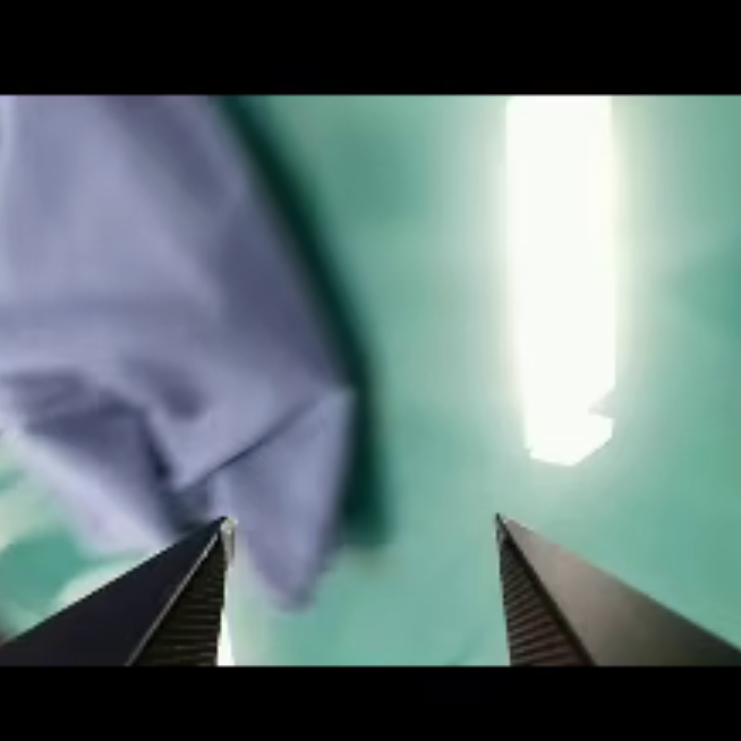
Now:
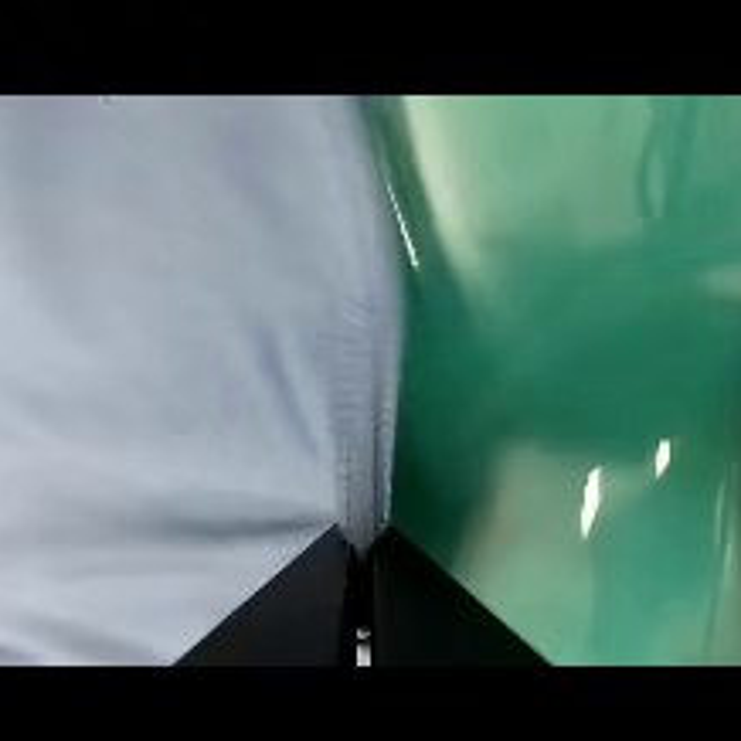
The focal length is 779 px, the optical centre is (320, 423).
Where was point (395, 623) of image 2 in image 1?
on the gripper
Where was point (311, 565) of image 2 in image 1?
on the gripper
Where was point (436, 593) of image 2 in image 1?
on the gripper
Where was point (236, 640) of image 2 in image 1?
on the gripper
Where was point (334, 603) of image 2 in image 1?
on the gripper
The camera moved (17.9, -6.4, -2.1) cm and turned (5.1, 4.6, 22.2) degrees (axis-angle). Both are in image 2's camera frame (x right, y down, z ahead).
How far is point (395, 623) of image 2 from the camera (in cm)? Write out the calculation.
In image 1: it moves with the camera, so can't triangulate
Estimated depth ≈ 11.9 cm
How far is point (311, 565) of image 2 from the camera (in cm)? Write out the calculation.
In image 1: it moves with the camera, so can't triangulate
Estimated depth ≈ 14.1 cm
